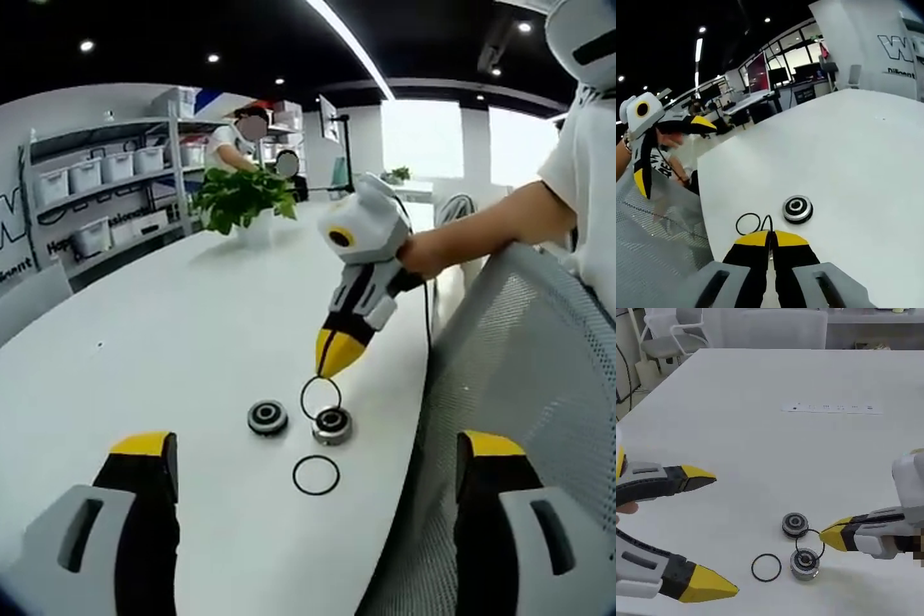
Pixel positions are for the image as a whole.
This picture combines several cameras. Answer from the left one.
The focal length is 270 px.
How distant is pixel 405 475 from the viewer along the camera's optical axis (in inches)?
8.25

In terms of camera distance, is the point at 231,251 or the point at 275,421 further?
the point at 231,251

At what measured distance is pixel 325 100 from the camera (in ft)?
5.70

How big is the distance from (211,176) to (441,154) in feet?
17.60

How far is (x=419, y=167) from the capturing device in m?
4.71

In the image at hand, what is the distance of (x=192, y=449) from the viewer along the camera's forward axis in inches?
9.86

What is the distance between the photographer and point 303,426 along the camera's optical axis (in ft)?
0.90

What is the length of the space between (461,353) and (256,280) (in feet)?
1.60

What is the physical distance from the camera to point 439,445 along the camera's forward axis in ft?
0.74

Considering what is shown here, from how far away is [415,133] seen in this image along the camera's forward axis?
14.449 feet

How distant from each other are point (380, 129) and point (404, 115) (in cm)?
61.2

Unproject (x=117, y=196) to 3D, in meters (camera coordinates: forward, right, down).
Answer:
(2.084, -1.949, -1.118)

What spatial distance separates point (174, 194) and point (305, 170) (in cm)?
348.5

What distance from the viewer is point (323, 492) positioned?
203mm

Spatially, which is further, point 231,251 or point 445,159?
point 445,159

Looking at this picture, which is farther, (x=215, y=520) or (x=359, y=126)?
(x=359, y=126)

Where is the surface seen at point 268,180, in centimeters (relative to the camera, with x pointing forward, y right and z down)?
(85.0, -13.9, -43.4)

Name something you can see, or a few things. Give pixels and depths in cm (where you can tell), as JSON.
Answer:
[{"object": "thin black rubber ring", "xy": [307, 396]}, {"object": "potted plant", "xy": [237, 199], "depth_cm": 83.0}]
